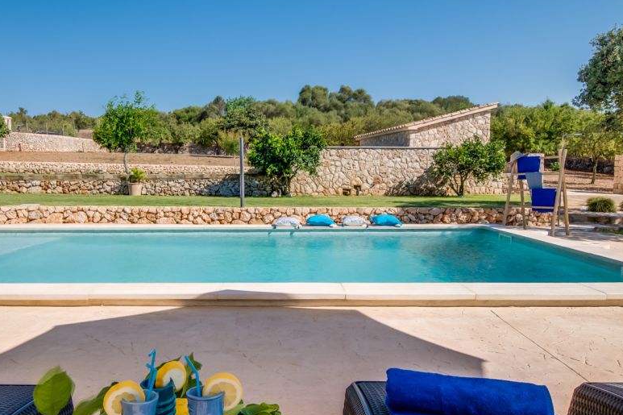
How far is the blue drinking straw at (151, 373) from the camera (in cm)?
123.5
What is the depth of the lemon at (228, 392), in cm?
131.7
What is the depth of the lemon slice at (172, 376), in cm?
131.4
